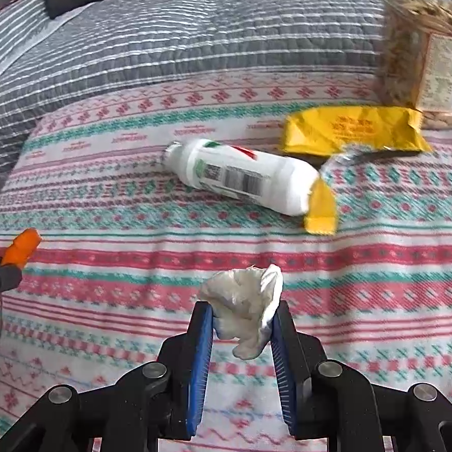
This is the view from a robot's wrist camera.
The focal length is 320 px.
If you crop this photo a little at a time from the bottom edge, which of the yellow wrapper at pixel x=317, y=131 or the tissue gets cut off first?
The tissue.
Suppose the yellow wrapper and the tissue were aligned directly in front of the lens, one behind the other. Which would be hidden, the yellow wrapper or the tissue?
The yellow wrapper.
Someone says the white bottle at pixel x=266, y=179 is nearer to the camera than the tissue. Are they right?
No.
If the image is covered over from the top downward, is the tissue hidden before the yellow wrapper?
No.
If the yellow wrapper shifted slightly right in the frame, would the horizontal distance between the yellow wrapper and the tissue shrink?
No.
Which side of the tissue, right or left from the camera's view, can a gripper come in from sideways with no risk of bumping the yellow wrapper?
Left.
